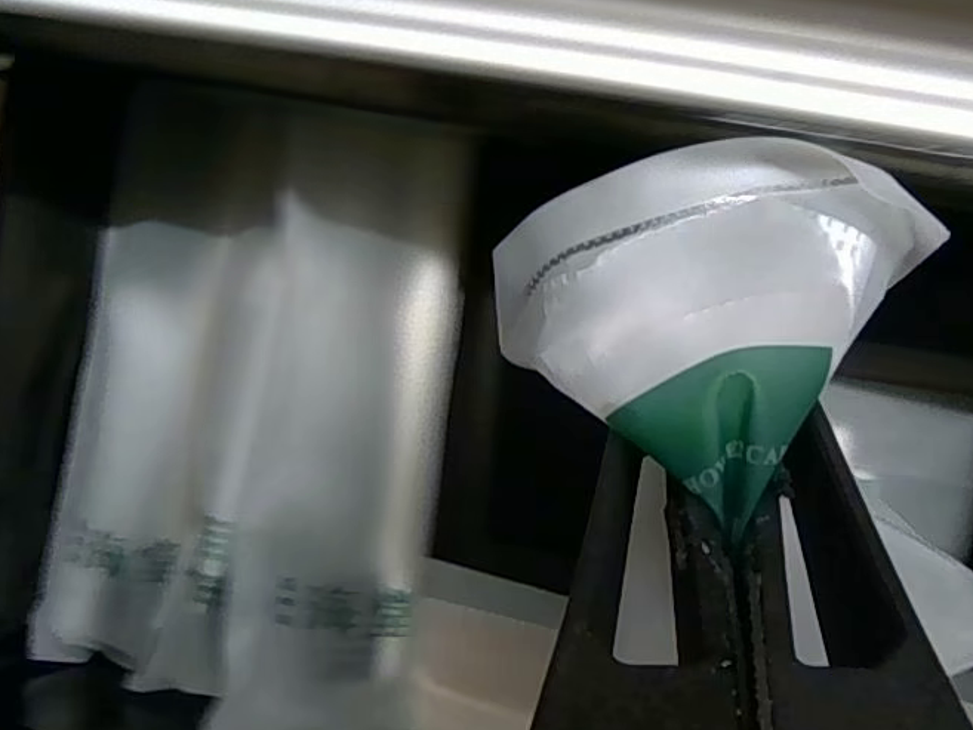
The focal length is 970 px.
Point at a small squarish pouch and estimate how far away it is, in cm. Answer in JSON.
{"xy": [705, 279], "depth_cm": 11.3}
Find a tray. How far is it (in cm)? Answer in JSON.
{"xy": [70, 721], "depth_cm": 17.9}
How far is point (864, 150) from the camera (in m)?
0.132
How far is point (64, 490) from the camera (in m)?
0.198
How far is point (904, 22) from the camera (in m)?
0.132
